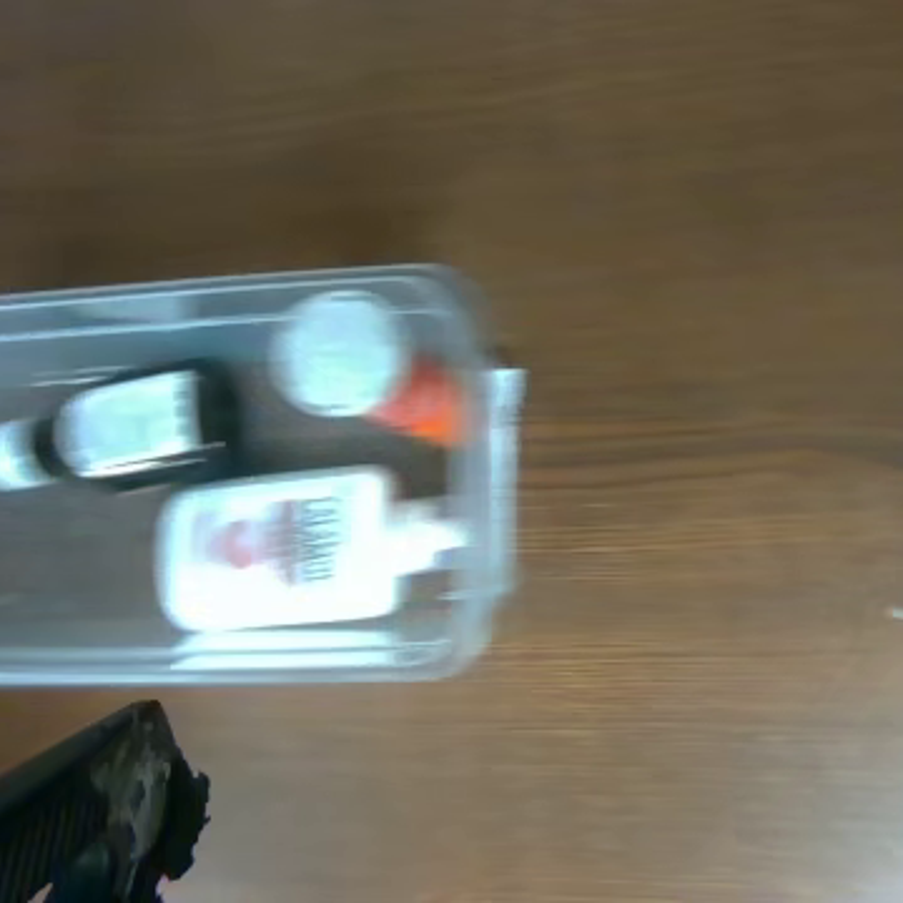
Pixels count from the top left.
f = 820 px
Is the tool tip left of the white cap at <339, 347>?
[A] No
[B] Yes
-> [A]
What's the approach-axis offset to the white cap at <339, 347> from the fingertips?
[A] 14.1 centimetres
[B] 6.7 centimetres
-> [A]
